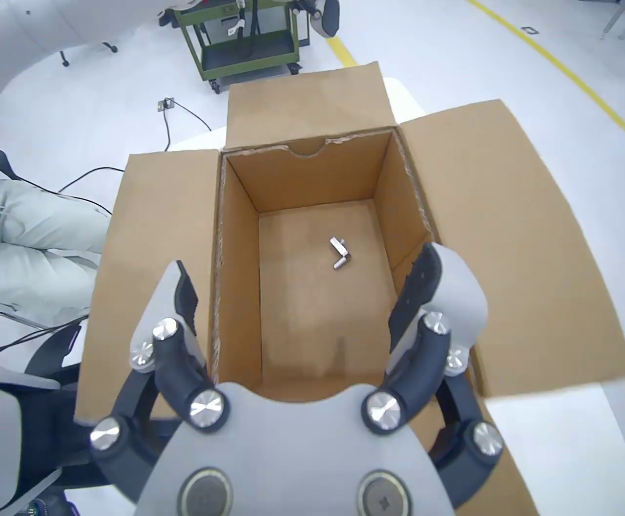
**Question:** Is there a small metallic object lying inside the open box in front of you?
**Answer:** Yes, a small silver metallic object is lying in the box.

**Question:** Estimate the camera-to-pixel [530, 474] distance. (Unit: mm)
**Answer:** Depth: 255 millimeters.

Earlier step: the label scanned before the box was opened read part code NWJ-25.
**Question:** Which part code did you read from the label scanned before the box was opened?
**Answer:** Part code NWJ-25

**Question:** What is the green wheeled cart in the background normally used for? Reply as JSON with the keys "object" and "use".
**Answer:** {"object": "green wheeled cart", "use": "carrying and moving tools or equipment"}

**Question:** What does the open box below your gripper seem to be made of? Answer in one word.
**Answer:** Cardboard

